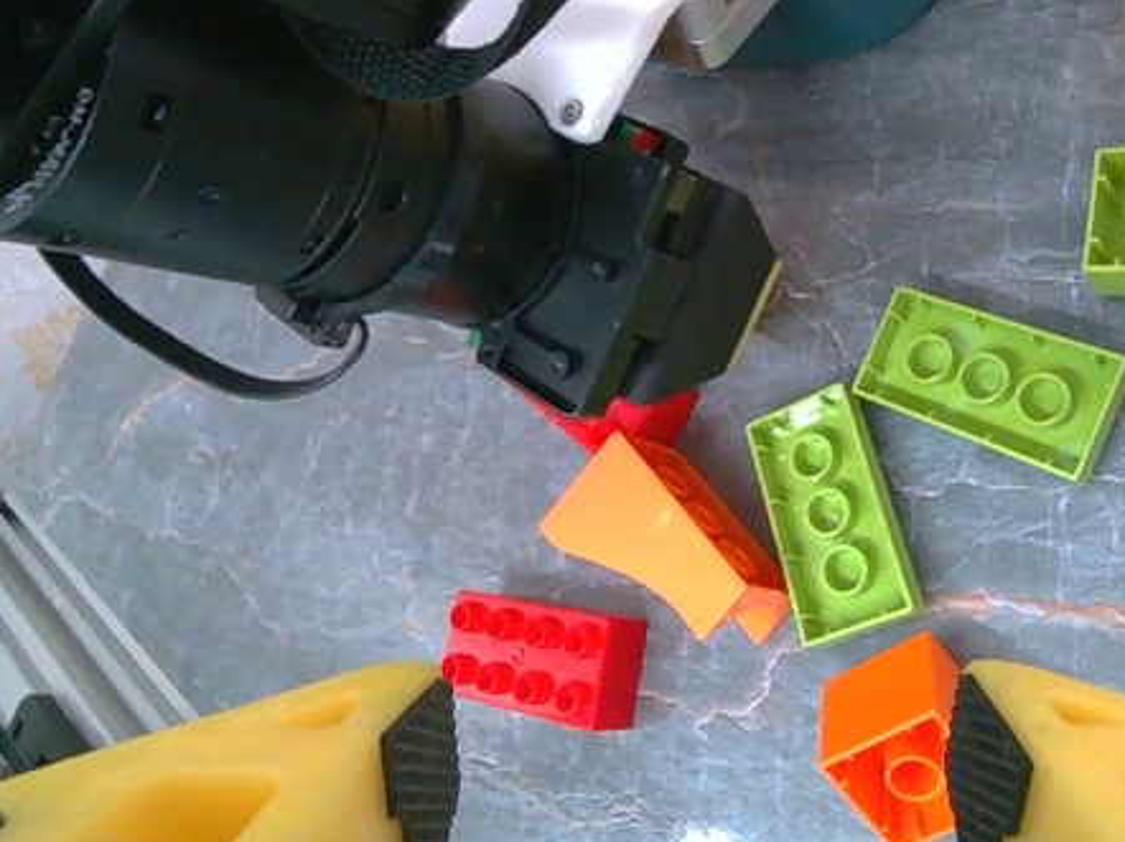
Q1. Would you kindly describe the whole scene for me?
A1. Several toy building bricks in red, orange and lime green are scattered on a grey, veined surface. A black robotic device reaches in from the upper left, and the yellow fingers of a gripper with dark ribbed tips come in from the bottom corners.

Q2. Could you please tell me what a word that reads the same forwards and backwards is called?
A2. A palindrome

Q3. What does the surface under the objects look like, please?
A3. Grey, marble-like, with pale veins

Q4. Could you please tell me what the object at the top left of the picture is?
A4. A black robot arm

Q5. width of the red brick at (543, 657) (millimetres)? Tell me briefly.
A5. Something like 33 millimetres.

